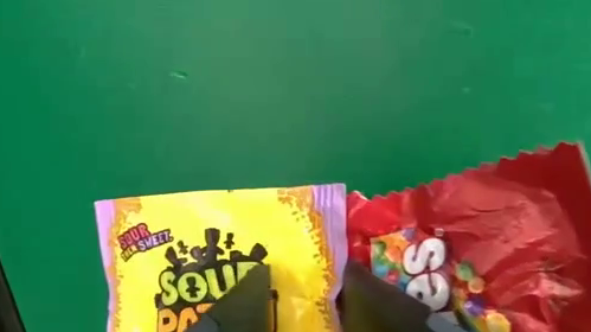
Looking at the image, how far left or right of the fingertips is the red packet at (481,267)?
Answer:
Maybe 3.8cm to the right.
